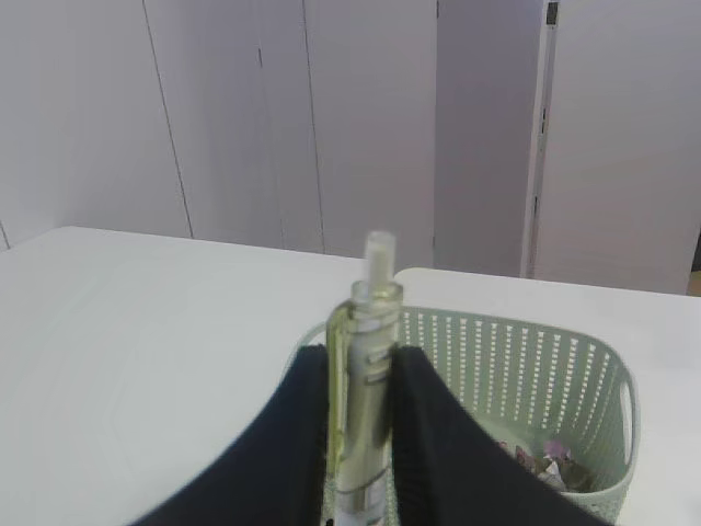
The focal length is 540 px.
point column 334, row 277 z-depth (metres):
0.68
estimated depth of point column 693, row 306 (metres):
0.56
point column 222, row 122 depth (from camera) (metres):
1.32
